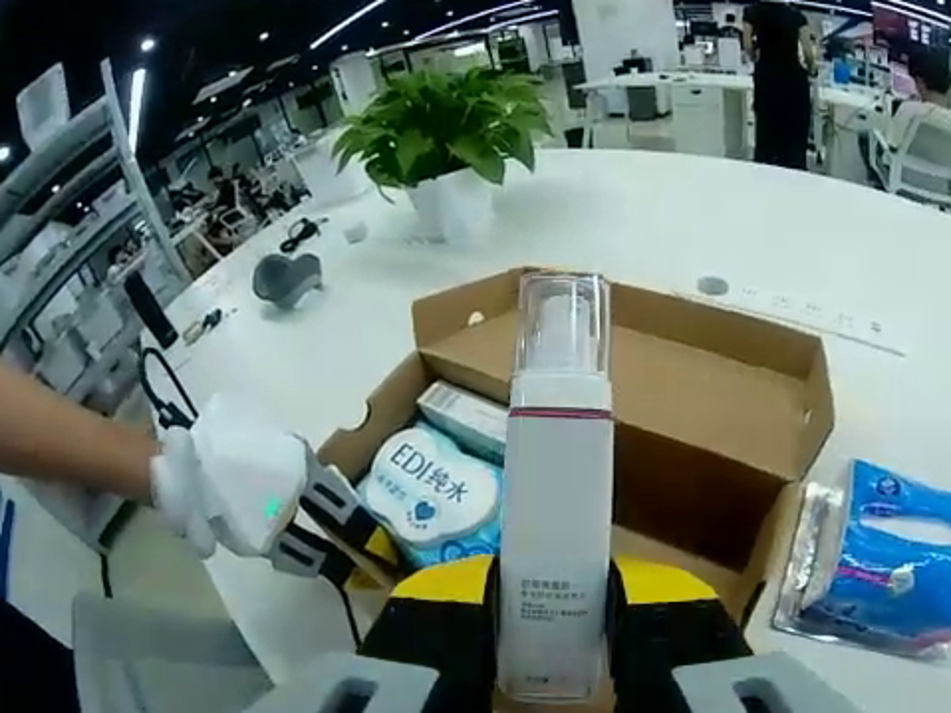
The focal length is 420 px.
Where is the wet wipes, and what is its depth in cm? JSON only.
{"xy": [431, 481], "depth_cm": 26.7}
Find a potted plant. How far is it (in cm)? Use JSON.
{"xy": [443, 124], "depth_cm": 55.1}
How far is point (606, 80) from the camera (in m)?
2.999
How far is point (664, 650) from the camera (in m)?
0.065
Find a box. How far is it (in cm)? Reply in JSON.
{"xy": [709, 392], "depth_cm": 27.5}
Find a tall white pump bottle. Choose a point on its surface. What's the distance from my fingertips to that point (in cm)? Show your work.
Where the fingertips would meet: pixel (575, 544), depth ~ 12.8 cm
Tall white pump bottle: pixel (552, 485), depth ~ 10.0 cm
Forward = object depth - fingertip depth = 10.0 - 12.8 = -2.8 cm
Right of the fingertips ~ -0.8 cm
Down from the fingertips ~ -2.8 cm
Total distance = sqrt(forward**2 + right**2 + down**2) = sqrt((-2.8)**2 + (-0.8)**2 + (-2.8)**2) = 4.0 cm
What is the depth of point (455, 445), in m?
0.315
